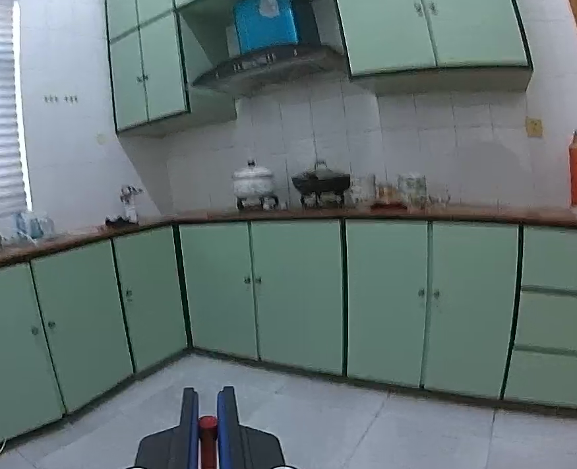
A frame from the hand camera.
- the surface at (497, 154)–the counter at (404, 216) distance: 0.7 metres
- the surface at (246, 355)–the surface at (105, 231) distance: 1.0 metres
- the surface at (41, 86)–the surface at (428, 251) distance: 2.2 metres
